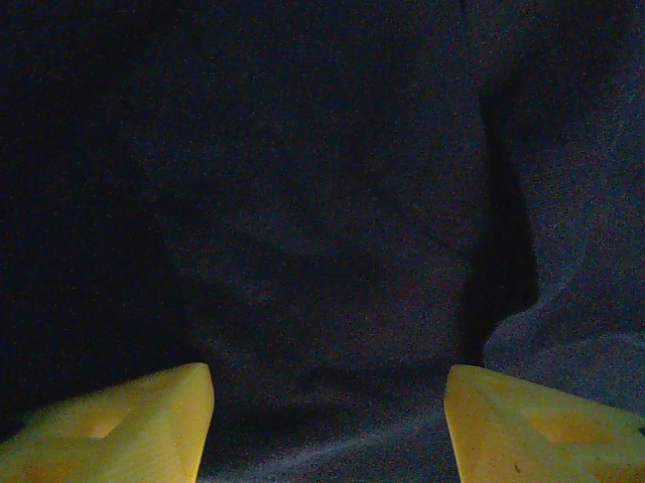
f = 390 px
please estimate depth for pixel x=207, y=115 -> 8.3 centimetres
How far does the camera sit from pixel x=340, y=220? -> 10.3 centimetres
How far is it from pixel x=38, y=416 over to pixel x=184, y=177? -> 5.1 centimetres
